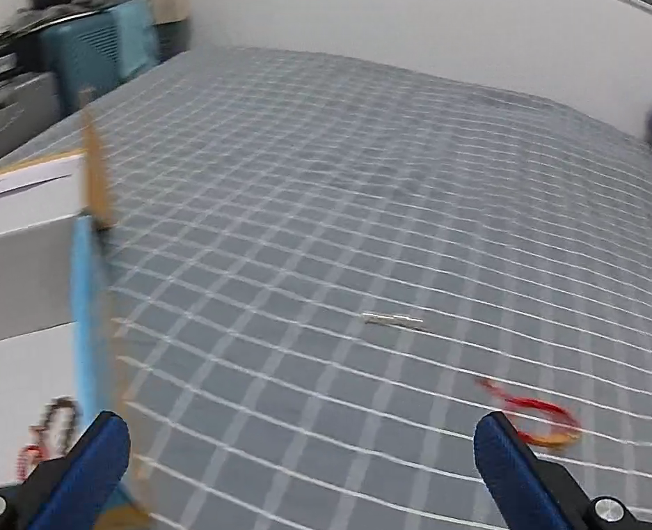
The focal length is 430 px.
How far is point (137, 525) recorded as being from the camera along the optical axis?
235 mm

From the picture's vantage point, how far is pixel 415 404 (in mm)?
346

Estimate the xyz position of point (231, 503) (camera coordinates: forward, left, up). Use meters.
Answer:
(0.265, 0.066, -0.169)

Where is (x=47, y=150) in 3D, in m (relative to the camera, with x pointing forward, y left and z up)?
(0.741, 0.578, 0.253)

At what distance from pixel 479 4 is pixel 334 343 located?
101.1 cm

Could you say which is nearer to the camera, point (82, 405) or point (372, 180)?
point (82, 405)

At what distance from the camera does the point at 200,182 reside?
647mm

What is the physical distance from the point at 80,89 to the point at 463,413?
1.16m

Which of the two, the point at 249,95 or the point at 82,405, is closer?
the point at 82,405

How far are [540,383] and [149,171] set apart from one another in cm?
65.6

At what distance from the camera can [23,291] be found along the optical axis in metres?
0.33

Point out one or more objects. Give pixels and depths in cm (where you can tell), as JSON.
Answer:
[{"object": "small metal clip", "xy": [392, 321], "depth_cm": 42.8}, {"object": "red cord bracelet", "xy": [538, 419]}]

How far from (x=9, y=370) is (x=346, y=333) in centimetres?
34.0

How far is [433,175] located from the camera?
2.372 ft

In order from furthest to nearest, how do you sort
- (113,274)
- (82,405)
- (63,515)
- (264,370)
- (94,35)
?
(94,35) > (113,274) > (264,370) > (82,405) > (63,515)

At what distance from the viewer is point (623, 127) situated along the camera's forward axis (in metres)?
0.95

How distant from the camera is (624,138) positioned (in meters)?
0.91

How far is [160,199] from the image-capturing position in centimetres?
59.9
